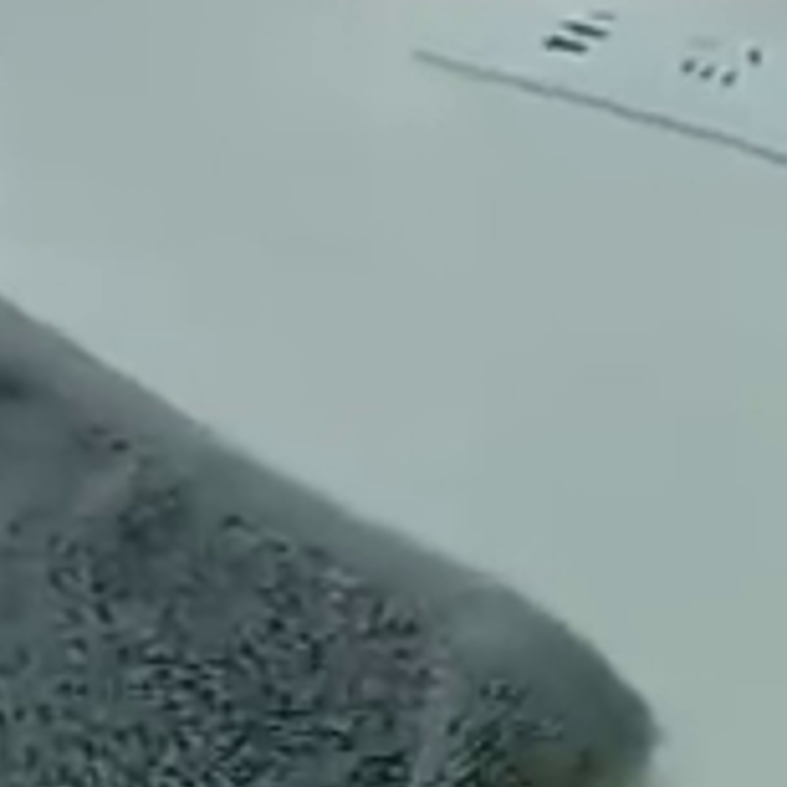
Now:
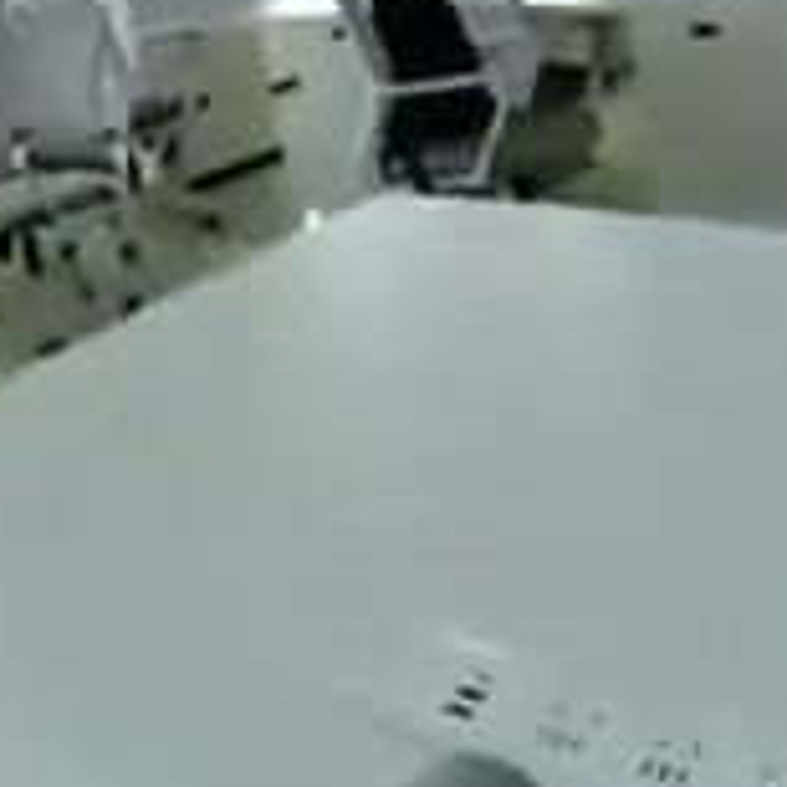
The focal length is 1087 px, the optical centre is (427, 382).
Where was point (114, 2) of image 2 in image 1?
out of view
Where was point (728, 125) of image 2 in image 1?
out of view
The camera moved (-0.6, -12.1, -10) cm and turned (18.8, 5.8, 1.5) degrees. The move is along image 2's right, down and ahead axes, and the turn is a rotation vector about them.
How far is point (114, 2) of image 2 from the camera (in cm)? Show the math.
Match in image 1: out of view, so can't triangulate
Depth ≈ 398.4 cm
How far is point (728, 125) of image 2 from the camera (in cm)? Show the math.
Match in image 1: out of view, so can't triangulate
Depth ≈ 252.1 cm
